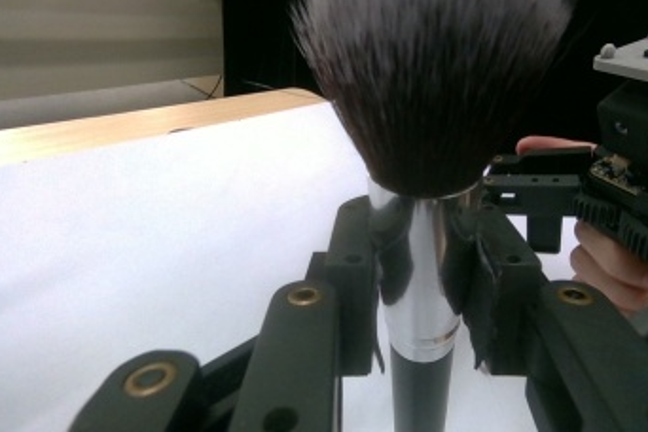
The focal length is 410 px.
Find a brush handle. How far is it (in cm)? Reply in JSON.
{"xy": [419, 379], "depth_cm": 10.6}
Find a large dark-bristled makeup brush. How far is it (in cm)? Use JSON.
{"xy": [429, 48], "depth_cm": 6.1}
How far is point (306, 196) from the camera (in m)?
0.372
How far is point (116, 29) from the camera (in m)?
1.324
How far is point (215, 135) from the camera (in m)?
0.423
